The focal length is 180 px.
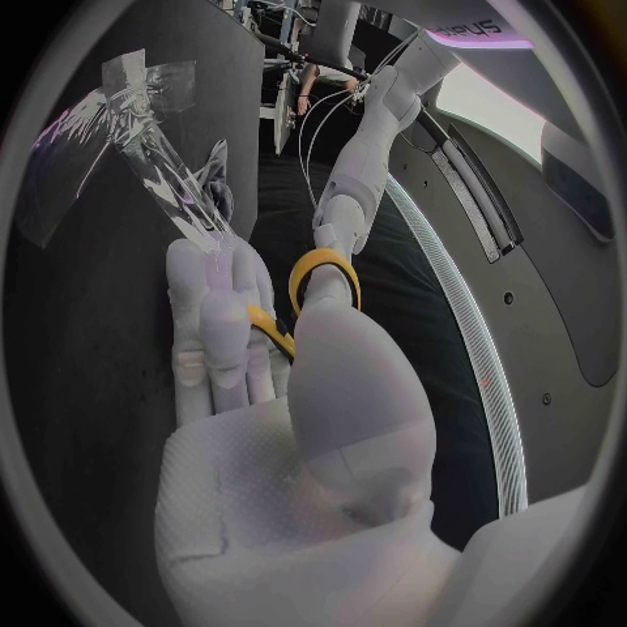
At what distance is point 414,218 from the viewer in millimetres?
1768

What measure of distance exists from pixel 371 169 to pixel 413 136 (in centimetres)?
257.6

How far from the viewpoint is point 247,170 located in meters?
0.51

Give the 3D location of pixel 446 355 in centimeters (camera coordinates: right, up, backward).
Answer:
(100.7, -25.5, -104.8)

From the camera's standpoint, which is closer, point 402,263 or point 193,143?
point 193,143

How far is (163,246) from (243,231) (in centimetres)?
44.3

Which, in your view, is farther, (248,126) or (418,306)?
(418,306)

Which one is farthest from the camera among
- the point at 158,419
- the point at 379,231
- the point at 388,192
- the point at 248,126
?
the point at 388,192

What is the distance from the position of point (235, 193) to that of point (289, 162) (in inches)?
86.70

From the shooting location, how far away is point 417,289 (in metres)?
1.32

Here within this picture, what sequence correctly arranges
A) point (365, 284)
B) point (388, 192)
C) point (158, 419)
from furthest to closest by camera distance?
point (388, 192) > point (365, 284) > point (158, 419)

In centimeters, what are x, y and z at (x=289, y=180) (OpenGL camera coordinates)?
(-22.1, 121.3, -181.2)

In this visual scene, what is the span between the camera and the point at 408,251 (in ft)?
5.18

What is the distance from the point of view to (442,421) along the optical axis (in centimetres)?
81.2

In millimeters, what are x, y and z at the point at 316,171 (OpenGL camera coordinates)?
(112, 1542, -2125)

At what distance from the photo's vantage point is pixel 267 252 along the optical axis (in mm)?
1135

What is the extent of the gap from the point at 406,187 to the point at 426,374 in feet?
6.54

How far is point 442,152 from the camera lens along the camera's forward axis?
41.8cm

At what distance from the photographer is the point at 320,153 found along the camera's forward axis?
2330mm

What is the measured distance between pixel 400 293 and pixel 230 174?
1.26 m

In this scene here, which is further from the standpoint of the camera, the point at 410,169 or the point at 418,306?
the point at 410,169

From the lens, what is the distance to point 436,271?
145.2 centimetres

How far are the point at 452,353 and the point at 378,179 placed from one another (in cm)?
134.9
